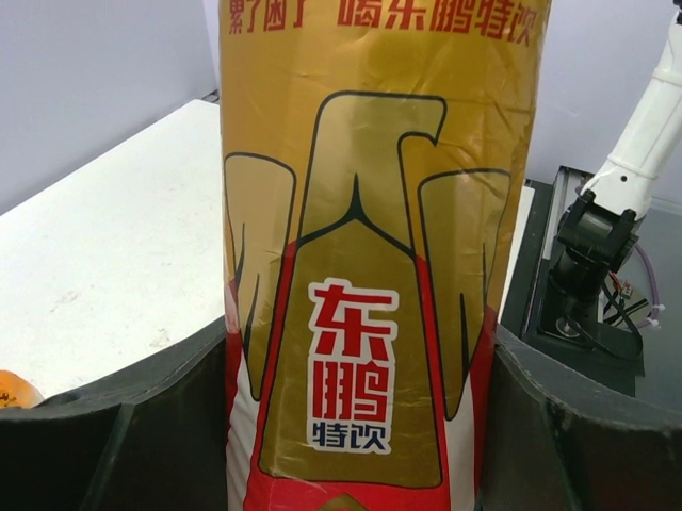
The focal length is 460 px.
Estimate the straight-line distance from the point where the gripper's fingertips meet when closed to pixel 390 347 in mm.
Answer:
64

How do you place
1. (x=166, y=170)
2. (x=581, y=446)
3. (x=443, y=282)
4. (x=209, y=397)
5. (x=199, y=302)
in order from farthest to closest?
(x=166, y=170), (x=199, y=302), (x=209, y=397), (x=443, y=282), (x=581, y=446)

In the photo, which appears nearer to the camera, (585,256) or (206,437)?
(206,437)

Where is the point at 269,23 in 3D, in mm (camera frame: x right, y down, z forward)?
(-12, -38, 77)

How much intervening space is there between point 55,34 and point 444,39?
795 mm

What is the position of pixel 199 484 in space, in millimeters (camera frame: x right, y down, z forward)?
(-30, 48, 98)

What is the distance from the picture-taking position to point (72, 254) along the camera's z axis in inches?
24.94

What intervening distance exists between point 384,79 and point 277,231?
32mm

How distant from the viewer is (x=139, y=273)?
61.1 cm

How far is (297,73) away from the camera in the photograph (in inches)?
3.01

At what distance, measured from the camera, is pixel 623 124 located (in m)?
0.714

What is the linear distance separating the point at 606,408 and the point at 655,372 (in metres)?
0.562

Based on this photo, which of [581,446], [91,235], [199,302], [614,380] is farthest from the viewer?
[91,235]

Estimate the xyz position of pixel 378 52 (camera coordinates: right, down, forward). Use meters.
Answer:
(0.006, -0.032, 0.072)

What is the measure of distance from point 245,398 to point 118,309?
0.534m

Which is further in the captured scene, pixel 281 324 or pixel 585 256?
pixel 585 256

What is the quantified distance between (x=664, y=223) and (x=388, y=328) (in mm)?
818

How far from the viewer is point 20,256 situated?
2.072 feet

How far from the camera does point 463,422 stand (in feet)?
0.301

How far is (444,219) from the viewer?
0.079 meters

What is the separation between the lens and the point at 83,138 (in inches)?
30.84

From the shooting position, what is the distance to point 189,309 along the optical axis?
1.866ft

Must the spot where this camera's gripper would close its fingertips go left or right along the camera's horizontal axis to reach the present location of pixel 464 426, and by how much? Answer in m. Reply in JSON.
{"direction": "right", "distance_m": 0.019}

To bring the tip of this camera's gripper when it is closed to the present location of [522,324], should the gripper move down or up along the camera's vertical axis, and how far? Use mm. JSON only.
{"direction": "down", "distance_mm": 67}

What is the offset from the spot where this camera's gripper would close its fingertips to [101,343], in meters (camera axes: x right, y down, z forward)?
(-0.272, 0.079, 0.382)

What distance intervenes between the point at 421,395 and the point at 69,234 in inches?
27.47

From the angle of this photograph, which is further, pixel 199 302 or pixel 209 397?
pixel 199 302
